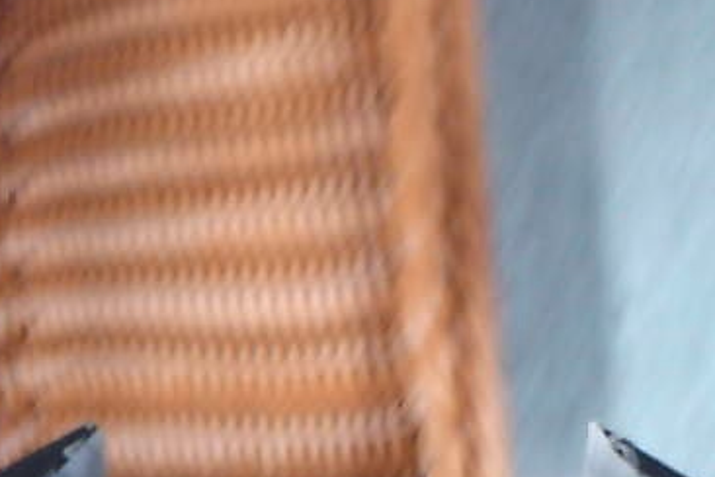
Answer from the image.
<question>Measured only along the gripper's pointing direction, how far away from the fingertips is the basket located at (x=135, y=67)?
A: 28 centimetres B: 51 centimetres C: 16 centimetres D: 90 centimetres</question>
<answer>C: 16 centimetres</answer>
<question>In the wrist view, how should the gripper be shifted to sit in line with the basket?
A: 7 centimetres right, 4 centimetres down B: 7 centimetres left, 4 centimetres down C: 7 centimetres left, 4 centimetres up D: 7 centimetres right, 4 centimetres up</question>
<answer>C: 7 centimetres left, 4 centimetres up</answer>
